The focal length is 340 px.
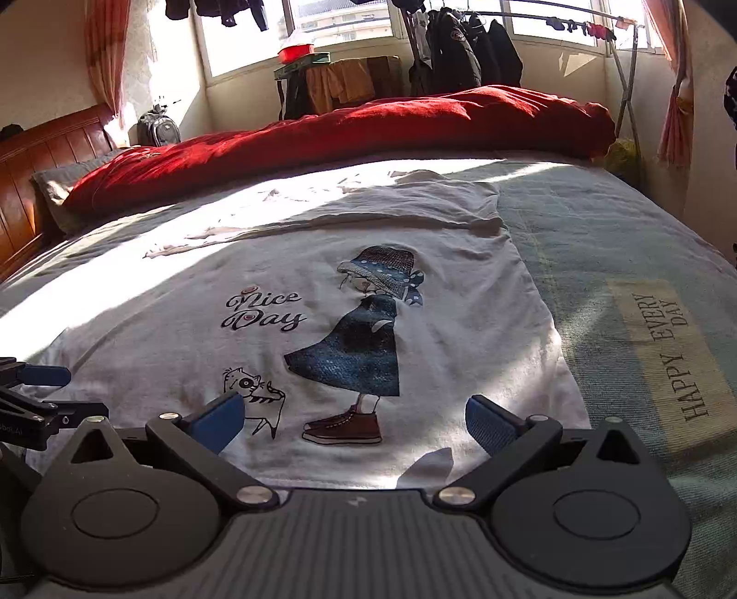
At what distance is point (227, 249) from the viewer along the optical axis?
1.187 ft

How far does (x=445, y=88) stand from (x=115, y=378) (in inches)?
67.42

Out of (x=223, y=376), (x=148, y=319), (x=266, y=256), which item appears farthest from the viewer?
(x=266, y=256)

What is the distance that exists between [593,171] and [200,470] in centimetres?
75.2

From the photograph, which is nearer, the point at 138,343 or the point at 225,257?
the point at 138,343

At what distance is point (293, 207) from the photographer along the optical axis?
43.9cm

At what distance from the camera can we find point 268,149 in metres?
0.747

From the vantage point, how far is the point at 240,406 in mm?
126

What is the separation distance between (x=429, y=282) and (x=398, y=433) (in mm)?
131

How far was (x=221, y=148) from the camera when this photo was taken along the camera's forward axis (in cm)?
81.8

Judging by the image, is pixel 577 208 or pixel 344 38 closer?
pixel 577 208

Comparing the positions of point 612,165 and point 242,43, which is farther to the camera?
point 242,43

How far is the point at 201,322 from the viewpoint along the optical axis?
0.837ft

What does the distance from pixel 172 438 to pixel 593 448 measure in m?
0.104

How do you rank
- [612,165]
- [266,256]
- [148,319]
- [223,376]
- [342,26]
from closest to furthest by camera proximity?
[223,376] → [148,319] → [266,256] → [612,165] → [342,26]

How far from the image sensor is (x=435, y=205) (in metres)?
0.356

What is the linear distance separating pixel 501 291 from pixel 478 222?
4.62 inches

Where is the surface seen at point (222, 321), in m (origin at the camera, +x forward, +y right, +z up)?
(0.251, -0.103, -0.004)

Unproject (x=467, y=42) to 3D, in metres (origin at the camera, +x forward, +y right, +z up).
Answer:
(1.113, 0.498, 1.230)

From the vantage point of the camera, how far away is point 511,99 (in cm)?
63.4

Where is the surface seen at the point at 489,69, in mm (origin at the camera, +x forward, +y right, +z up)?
(1449, 748, 1382)

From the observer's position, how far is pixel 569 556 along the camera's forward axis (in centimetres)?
3.6

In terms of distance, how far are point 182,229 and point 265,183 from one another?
26.2cm
